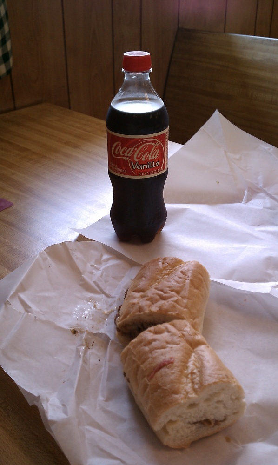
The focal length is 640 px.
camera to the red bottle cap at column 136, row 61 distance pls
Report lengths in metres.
0.72 metres

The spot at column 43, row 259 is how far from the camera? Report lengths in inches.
30 inches

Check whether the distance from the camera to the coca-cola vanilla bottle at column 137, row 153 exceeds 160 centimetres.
No

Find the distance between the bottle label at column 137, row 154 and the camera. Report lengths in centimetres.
74 centimetres

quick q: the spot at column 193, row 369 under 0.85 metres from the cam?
Yes

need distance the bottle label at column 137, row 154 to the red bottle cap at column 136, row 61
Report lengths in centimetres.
10 centimetres

